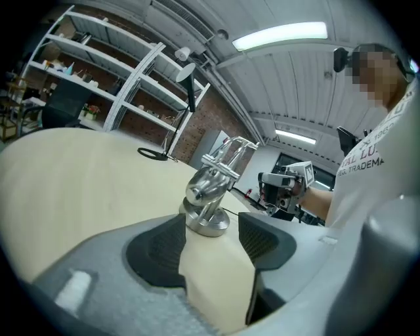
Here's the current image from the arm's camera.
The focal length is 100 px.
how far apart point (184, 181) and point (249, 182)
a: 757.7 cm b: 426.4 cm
b

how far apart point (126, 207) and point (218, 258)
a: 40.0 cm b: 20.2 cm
b

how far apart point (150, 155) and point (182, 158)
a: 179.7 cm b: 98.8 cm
a

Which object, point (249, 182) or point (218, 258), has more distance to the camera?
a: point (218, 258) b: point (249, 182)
b

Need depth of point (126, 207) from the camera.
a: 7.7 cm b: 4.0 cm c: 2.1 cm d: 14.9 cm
d

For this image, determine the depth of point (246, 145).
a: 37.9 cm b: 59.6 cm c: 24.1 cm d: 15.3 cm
c

